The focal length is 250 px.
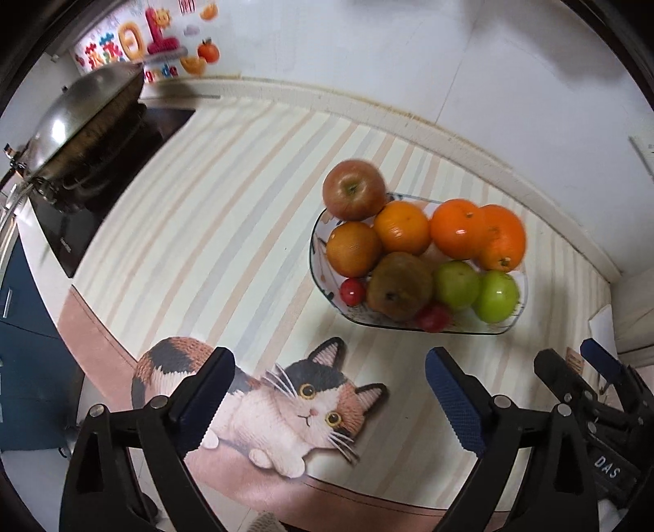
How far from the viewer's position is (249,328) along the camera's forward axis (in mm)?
253

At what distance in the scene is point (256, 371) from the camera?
239mm

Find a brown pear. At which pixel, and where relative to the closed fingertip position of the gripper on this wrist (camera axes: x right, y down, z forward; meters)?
(398, 285), offset (0.057, -0.028, 0.069)

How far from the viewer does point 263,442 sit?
214 mm

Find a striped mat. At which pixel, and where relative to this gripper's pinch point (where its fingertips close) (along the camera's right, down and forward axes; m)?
(212,212), offset (-0.153, -0.121, 0.167)

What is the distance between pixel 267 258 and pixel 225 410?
6.94 inches

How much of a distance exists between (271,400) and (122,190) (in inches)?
16.55

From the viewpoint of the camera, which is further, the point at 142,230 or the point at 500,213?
the point at 142,230

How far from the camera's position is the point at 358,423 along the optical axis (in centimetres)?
22.5

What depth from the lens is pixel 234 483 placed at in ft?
0.633

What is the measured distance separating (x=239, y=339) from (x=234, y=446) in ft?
0.397

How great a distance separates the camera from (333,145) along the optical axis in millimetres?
343

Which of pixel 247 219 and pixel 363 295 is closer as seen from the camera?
pixel 363 295

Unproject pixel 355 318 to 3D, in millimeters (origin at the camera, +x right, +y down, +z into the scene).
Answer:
(25, 38, 233)

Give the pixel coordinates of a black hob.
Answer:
(123, 176)

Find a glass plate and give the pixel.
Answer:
(481, 325)

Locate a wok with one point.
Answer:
(81, 122)

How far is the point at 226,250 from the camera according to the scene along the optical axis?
281 millimetres

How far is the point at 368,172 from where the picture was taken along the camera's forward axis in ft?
0.697

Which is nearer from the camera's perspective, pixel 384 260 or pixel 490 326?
pixel 384 260

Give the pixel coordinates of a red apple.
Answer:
(353, 189)

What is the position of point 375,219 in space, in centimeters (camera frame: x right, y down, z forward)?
(4.8, -5.9, 24.9)

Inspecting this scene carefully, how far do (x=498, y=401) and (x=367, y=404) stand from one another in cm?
18.8
